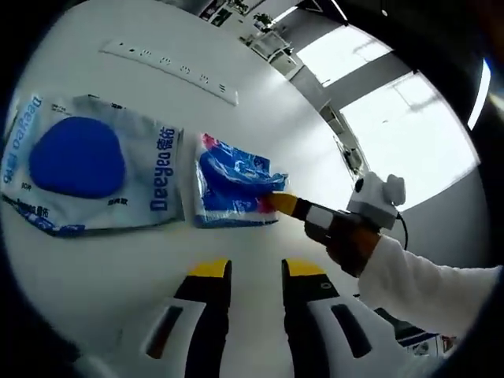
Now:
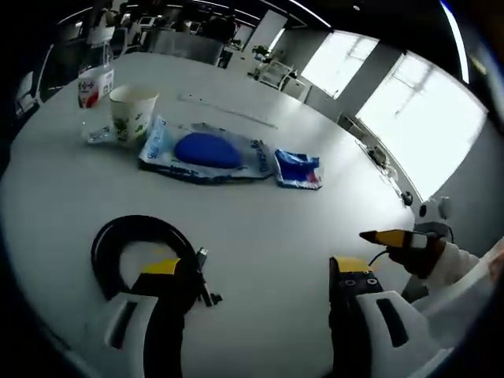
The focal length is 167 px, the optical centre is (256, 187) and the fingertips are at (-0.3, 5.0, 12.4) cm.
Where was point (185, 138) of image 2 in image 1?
[50, 132]
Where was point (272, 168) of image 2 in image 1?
[179, 199]
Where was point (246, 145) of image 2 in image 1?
[150, 141]
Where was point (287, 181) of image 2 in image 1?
[213, 213]
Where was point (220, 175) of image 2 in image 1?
[74, 220]
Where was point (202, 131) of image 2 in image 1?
[84, 114]
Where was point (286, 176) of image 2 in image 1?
[215, 204]
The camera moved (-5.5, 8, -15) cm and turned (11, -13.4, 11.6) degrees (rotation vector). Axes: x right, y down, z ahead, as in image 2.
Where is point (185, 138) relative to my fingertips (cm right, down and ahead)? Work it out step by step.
In image 1: (50, 132)
Lens distortion: large, but it mostly cancels out here
Without the rotation = (50, 132) rotated by (-11, 13.4, -11.6) degrees = (128, 203)
Shift in y = 203 - 138 = 65 px
Pixels from centre = 203 - 187 = 16 px
Depth = (focal length * move down - pixels from centre * move ahead) / shift = (167 * 8 - 16 * (-15)) / 65 = (1336 - (-240)) / 65 = 1576 / 65 = 24.2 cm
Right of the camera: about -11.5 cm
Down from the camera: about -7.8 cm
Offset = (right, down, depth) - fingertips = (-11.5, -7.8, 24.2) - (-0.3, 5.0, 12.4) = (-11.2, -12.8, 11.8) cm
Between the fingers? no
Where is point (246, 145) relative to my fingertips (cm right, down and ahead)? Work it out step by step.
In image 1: (150, 141)
Lens distortion: too large to triangulate
Depth by eye: about 30.5 cm
Right of the camera: about -1.9 cm
Down from the camera: about -7.9 cm
Offset = (right, down, depth) - fingertips = (-1.9, -7.9, 30.5) - (-0.3, 5.0, 12.4) = (-1.6, -12.9, 18.1) cm
Between the fingers? no
